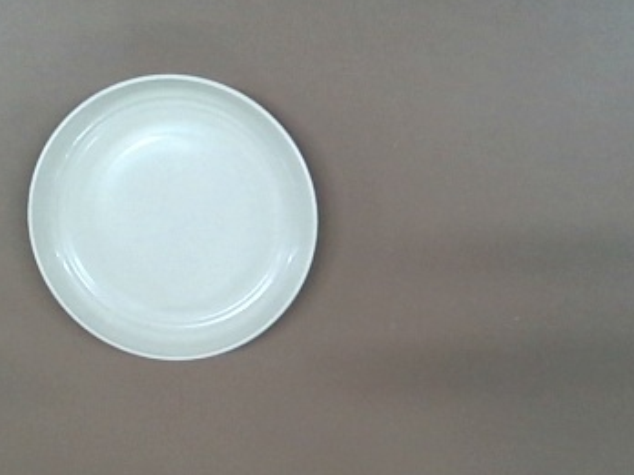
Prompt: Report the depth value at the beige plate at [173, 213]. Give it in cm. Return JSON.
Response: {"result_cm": 49.8}

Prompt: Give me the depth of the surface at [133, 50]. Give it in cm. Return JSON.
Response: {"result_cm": 48.0}

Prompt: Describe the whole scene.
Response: A single empty, pale, glossy plate sits on the left side of a plain brownish-grey surface. Light reflects off the inside of the plate, and the right side of the surface is bare apart from some faint shadows.

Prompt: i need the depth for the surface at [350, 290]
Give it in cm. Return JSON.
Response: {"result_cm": 52.5}

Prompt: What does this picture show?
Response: It shows a round, pale plate with a raised rim resting on a plain brownish-grey surface.

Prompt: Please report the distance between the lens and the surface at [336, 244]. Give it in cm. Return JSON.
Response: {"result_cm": 51.7}

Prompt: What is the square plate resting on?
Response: The plate is round, not square, and it rests on a plain brownish-grey surface.

